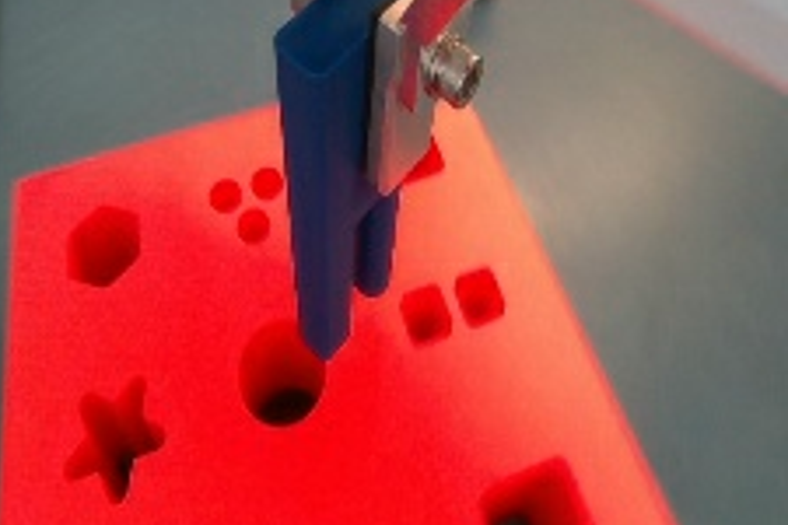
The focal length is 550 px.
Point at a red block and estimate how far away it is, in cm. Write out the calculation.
Location: (183, 477)
Edge pixels: (8, 395), (611, 395)
Size in the image = 611 - 8 = 603 px
Actual size ~ 23.7 cm
Depth = focal length * actual size / size in the image = 550 * 23.7 / 603 = 21.6 cm
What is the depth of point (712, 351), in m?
0.277
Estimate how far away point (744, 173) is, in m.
0.332
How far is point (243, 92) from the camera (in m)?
0.366
